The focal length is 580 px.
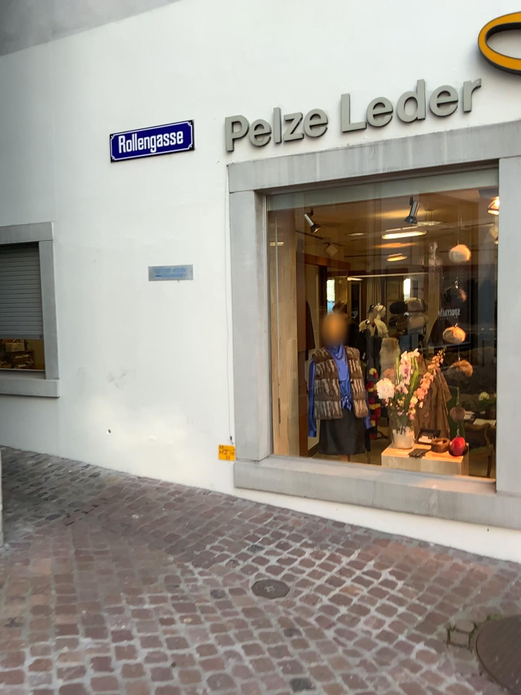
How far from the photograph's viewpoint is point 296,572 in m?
3.18

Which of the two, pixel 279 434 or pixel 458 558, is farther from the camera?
pixel 279 434

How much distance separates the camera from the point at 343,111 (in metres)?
3.63

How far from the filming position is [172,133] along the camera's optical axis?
4218 mm

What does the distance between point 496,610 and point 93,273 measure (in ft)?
11.8

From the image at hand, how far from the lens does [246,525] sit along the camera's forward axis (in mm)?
3751

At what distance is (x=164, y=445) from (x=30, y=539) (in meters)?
1.33

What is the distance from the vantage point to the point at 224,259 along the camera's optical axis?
4103mm

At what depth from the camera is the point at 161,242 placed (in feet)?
14.3

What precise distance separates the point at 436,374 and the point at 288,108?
2.17 meters

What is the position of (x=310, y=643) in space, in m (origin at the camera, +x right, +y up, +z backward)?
(0.21, -1.28, -2.53)

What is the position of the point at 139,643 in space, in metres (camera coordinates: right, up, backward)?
(-0.49, -1.21, -2.40)

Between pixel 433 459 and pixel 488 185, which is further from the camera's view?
pixel 433 459

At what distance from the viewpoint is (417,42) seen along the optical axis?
3.41 m

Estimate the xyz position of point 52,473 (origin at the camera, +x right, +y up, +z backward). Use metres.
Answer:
(-1.62, -0.98, -4.53)

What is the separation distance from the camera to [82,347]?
15.6 feet

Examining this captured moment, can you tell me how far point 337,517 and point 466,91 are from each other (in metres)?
2.70

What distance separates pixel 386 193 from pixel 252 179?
912mm

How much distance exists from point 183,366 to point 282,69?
84.7 inches

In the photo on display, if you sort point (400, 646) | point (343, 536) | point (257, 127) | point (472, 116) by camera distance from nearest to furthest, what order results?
point (400, 646) < point (472, 116) < point (343, 536) < point (257, 127)

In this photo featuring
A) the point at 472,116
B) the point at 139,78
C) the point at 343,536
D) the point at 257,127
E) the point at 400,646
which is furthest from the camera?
the point at 139,78

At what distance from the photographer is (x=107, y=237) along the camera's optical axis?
15.0 feet
